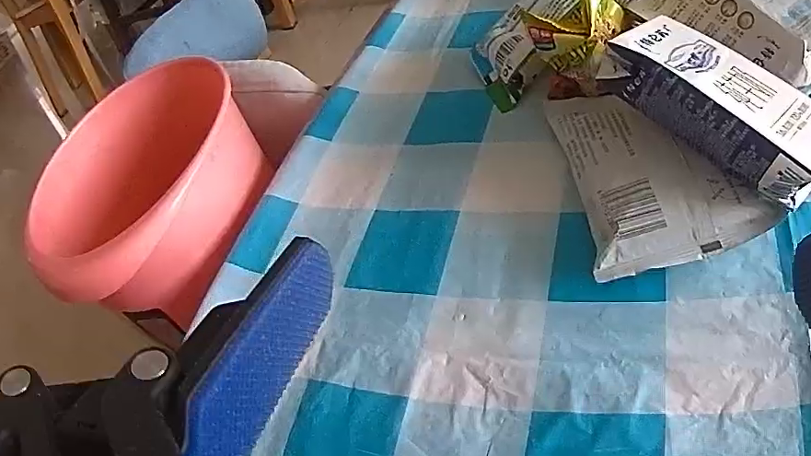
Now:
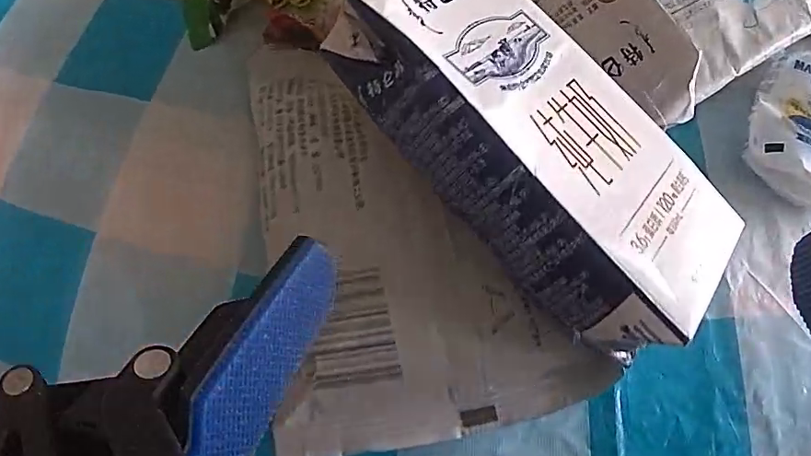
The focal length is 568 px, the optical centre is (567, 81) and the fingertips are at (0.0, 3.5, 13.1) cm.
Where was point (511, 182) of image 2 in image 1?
[708, 109]
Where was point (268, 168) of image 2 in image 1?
[573, 151]
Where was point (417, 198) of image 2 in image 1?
[663, 143]
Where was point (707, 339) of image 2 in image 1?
out of view
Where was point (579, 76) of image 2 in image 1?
[737, 65]
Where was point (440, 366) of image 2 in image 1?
[687, 219]
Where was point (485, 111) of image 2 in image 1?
[689, 80]
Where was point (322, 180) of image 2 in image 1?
[608, 148]
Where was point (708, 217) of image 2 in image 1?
out of view
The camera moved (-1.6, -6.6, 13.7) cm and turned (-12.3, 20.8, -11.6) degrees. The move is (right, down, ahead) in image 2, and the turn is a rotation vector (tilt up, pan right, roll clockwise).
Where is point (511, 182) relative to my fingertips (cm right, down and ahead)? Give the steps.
Same point in image 1: (708, 109)
Lens distortion: small
With the camera's turn undone = (708, 109) rotated by (12.3, -20.8, 11.6) degrees = (504, -7)
Parallax in y = -7 - 182 = -189 px
Pixels from centre = -7 - 81 = -88 px
Depth = (focal length * move down - pixels from centre * move ahead) / parallax = (568 * (-6.6) - (-88) * 13.7) / (-189) = (-3748.8 - (-1205.6)) / (-189) = -2543.2 / (-189) = 13.5 cm
Right of the camera = (x - centre x) * depth / focal length = (511 - 567) * 13.5 / 568 = -1.3 cm
Down from the camera = (y - centre y) * depth / focal length = (182 - 81) * 13.5 / 568 = 2.4 cm
From the fingertips = (right, down, depth) - fingertips = (-1.3, 2.4, 13.5) - (0.0, 3.5, 13.1) = (-1.3, -1.1, 0.4) cm
Between the fingers? maybe
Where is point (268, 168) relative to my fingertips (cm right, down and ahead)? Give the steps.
Same point in image 1: (573, 151)
Lens distortion: large, but it has little effect on this depth
With the camera's turn undone = (573, 151) rotated by (12.3, -20.8, 11.6) degrees = (356, 6)
Parallax in y = 6 - 168 = -162 px
Pixels from centre = 6 - 81 = -75 px
Depth = (focal length * move down - pixels from centre * move ahead) / parallax = (568 * (-6.6) - (-75) * 13.7) / (-162) = (-3748.8 - (-1027.5)) / (-162) = -2721.3 / (-162) = 16.8 cm
Right of the camera: about -9.9 cm
Down from the camera: about 2.9 cm
From the fingertips = (right, down, depth) - fingertips = (-9.9, 2.9, 16.8) - (0.0, 3.5, 13.1) = (-9.9, -0.6, 3.7) cm
Between the fingers? no
